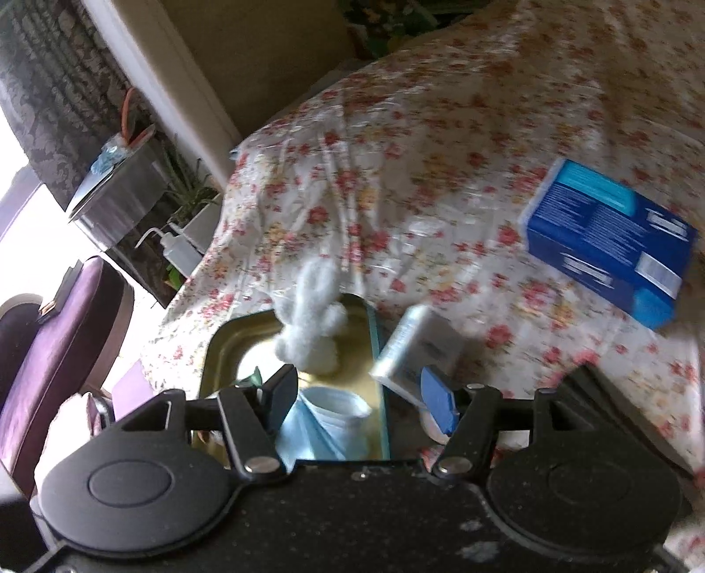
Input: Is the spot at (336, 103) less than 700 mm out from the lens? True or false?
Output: true
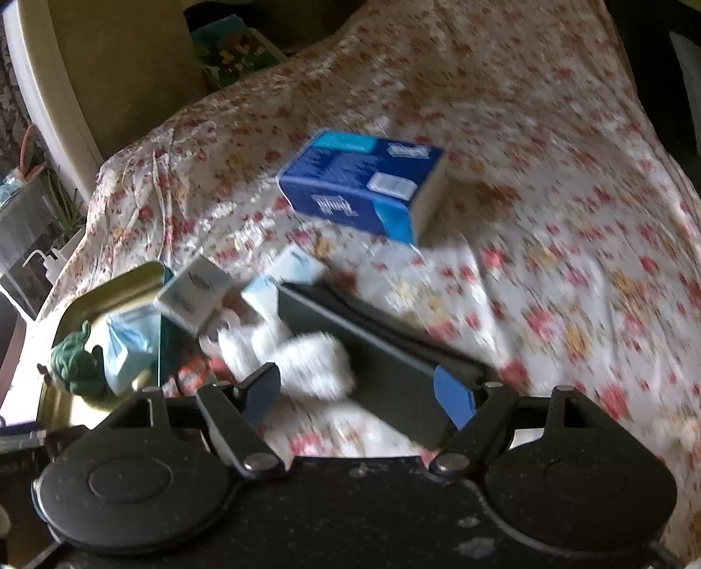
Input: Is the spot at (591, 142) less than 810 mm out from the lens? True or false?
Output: true
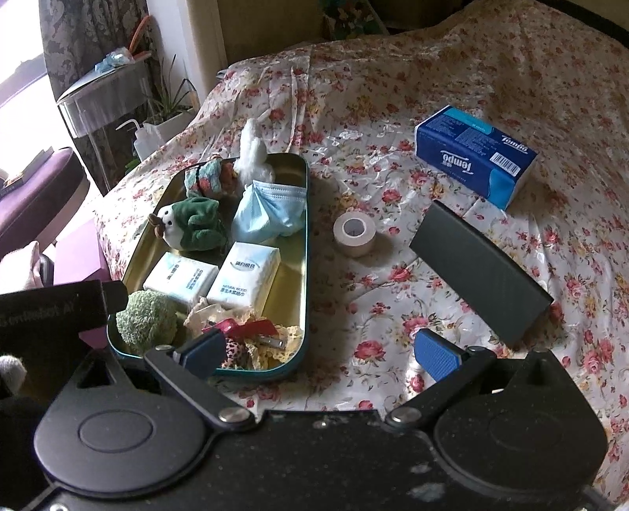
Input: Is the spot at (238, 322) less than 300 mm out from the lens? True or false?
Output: true
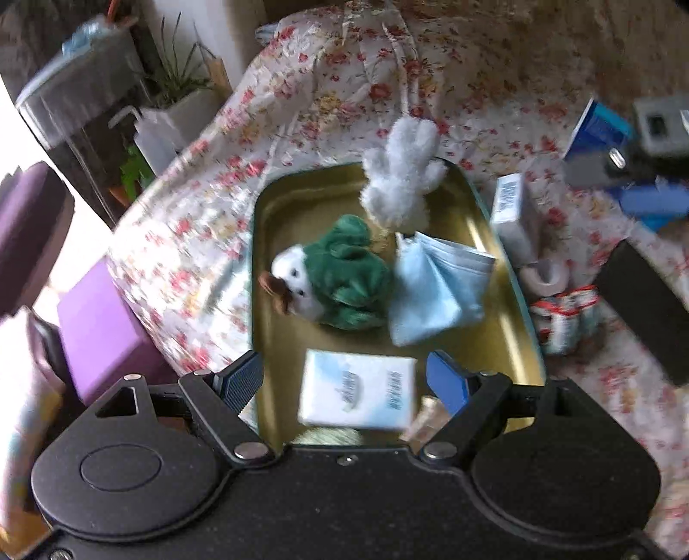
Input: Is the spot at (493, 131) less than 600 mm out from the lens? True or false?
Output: true
